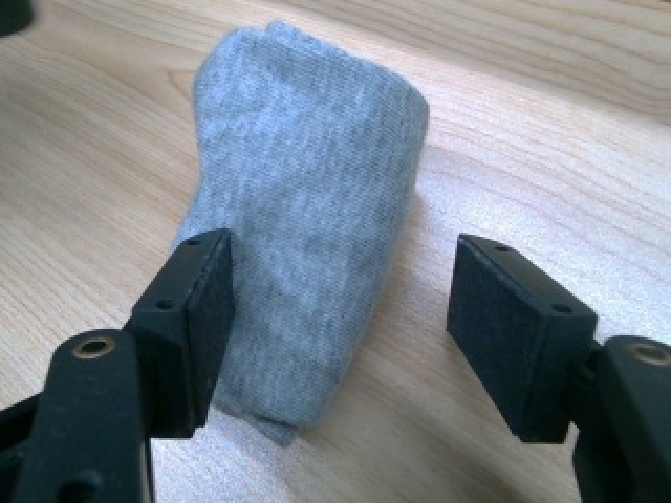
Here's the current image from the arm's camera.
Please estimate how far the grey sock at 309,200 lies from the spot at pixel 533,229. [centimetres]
Roughly 6.3 cm in a straight line.
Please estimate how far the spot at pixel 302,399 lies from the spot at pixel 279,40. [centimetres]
Roughly 6.9 cm in a straight line.
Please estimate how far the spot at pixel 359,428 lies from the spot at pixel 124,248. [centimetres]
Roughly 8.8 cm in a straight line.
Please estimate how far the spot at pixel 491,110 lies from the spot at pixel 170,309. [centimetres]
Roughly 11.0 cm in a straight line.
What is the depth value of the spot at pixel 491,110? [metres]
0.134 m, roughly.
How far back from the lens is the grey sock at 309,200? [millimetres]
I'd say 87 mm.
